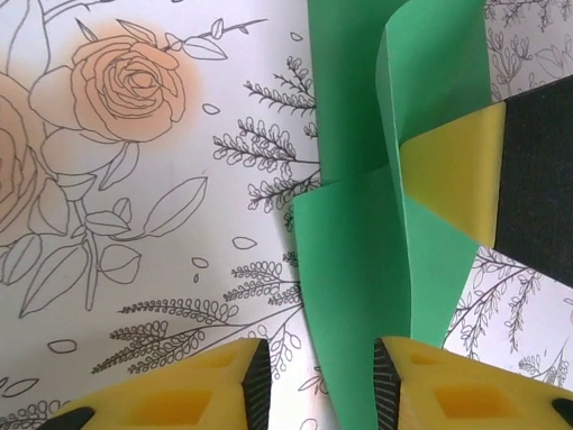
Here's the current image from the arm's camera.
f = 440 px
Input: i need the depth for the spot at 354,144
Output: Relative to the camera, the spot at 354,144 sits at a depth of 14.0 cm.
Input: For this image, determine the depth of the spot at 289,168.
Output: In this image, the depth of the spot at 289,168 is roughly 12.9 cm.
Input: Which has more distance from the camera: the spot at 116,356 or the spot at 272,364?
Output: Of the spot at 272,364 and the spot at 116,356, the more distant from the viewpoint is the spot at 272,364.
Input: What depth does the camera see the spot at 273,67 at?
Output: The camera sees the spot at 273,67 at a depth of 12.7 cm.
Input: From the camera, how far is the spot at 224,7?
Output: The distance from the camera to the spot at 224,7 is 12.0 cm.
Input: how far away is the spot at 260,282 from the camera in this shot
Output: The camera depth at the spot at 260,282 is 12.3 cm.
